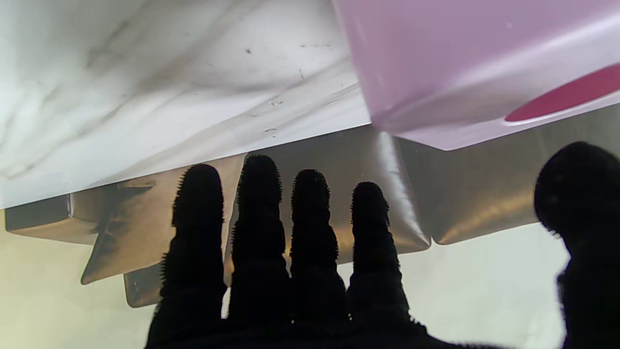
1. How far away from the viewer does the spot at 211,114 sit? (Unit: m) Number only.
0.225
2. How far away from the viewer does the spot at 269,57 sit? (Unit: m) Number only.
0.163
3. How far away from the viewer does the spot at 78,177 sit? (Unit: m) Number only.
0.307
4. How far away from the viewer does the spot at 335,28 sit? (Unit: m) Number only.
0.149
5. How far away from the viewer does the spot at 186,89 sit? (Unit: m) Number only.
0.177
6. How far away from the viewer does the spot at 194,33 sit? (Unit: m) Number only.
0.129
